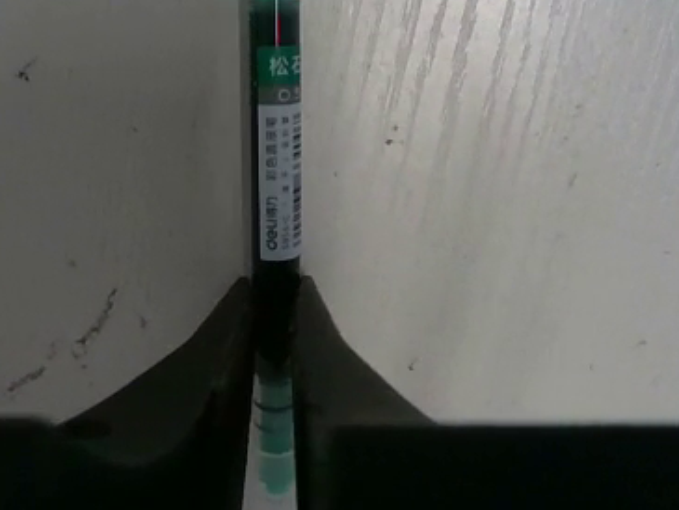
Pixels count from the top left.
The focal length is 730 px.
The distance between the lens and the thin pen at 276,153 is 13.0 centimetres.
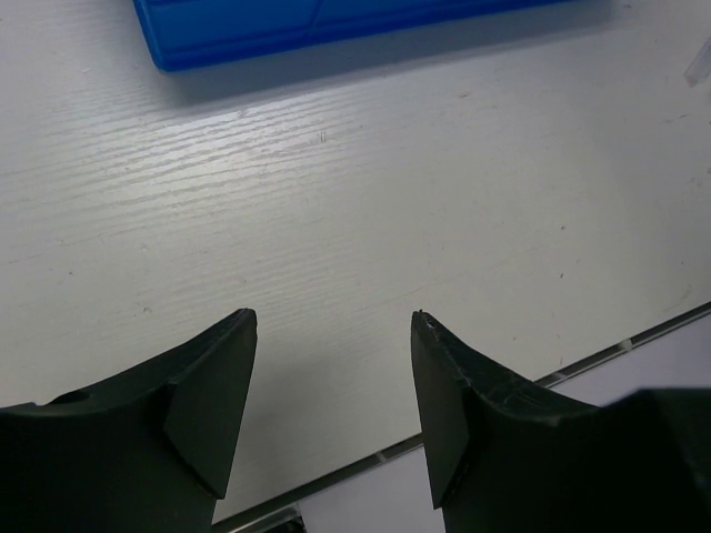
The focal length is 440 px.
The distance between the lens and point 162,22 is 18.9 centimetres.
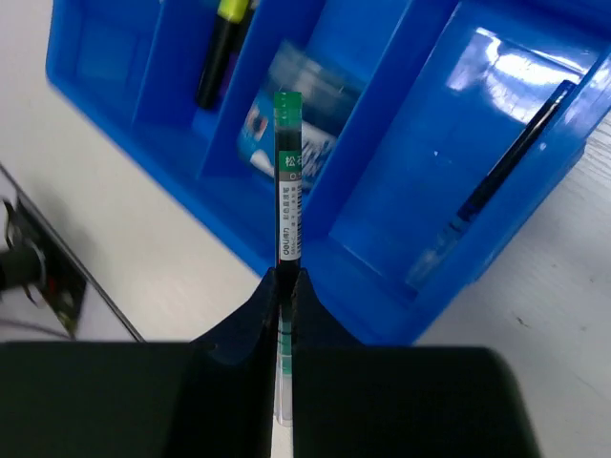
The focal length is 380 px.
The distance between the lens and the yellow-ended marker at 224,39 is 28.0 centimetres.
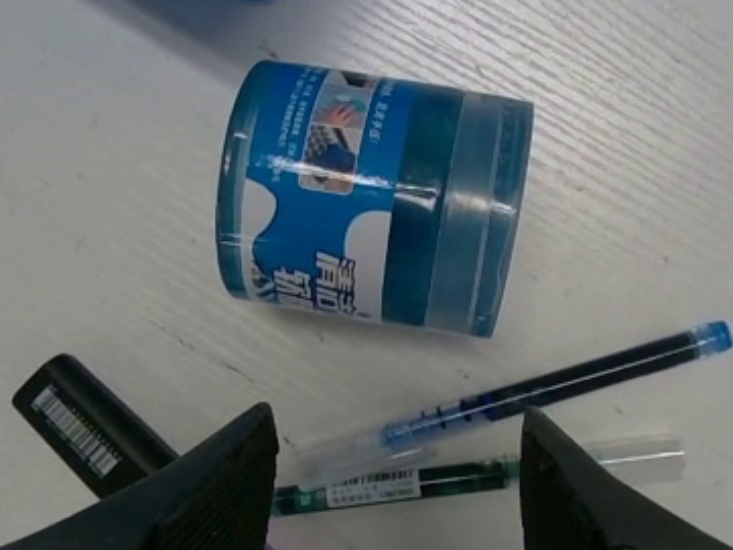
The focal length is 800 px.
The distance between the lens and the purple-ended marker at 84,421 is 25.2 centimetres.
